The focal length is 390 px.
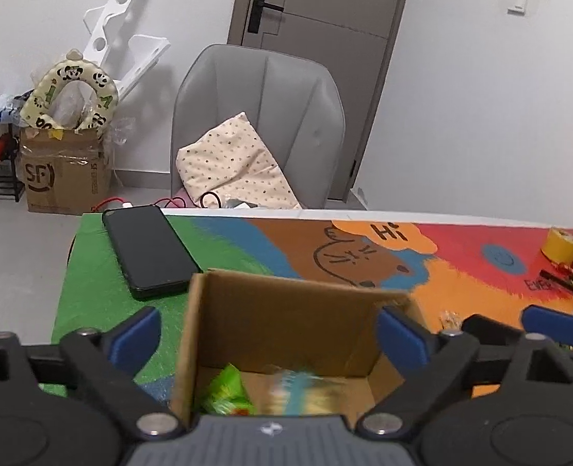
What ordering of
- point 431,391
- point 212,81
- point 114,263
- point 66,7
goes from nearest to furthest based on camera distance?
1. point 431,391
2. point 114,263
3. point 212,81
4. point 66,7

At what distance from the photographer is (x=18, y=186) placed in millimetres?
1575

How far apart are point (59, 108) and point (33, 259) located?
0.638 m

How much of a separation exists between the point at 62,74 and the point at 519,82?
5.634ft

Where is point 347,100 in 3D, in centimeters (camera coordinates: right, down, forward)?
(34.3, -72.5, 201.7)

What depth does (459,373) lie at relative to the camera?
78 millimetres

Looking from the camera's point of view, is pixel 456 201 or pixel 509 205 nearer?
pixel 509 205

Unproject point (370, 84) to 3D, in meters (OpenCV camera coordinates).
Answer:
(0.471, -0.817, 1.992)

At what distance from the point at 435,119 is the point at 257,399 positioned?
5.299 feet

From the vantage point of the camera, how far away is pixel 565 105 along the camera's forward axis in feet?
3.081

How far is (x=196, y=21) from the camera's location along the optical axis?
5.183ft

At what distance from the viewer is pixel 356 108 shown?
205.5 centimetres

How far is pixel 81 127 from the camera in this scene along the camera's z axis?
4.540 ft

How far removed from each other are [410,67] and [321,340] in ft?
5.980

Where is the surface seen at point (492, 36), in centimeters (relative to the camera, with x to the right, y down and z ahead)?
(82.0, -76.0, 120.8)

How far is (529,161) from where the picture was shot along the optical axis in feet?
3.621

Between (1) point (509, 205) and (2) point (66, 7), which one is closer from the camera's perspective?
(1) point (509, 205)

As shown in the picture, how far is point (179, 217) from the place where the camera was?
0.482 meters

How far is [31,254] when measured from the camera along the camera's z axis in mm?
1327

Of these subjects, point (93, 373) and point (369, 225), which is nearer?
point (93, 373)

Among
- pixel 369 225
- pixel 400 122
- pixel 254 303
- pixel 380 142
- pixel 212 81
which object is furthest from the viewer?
pixel 380 142

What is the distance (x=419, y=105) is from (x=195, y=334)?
1.769 meters

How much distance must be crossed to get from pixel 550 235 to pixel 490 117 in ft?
2.682
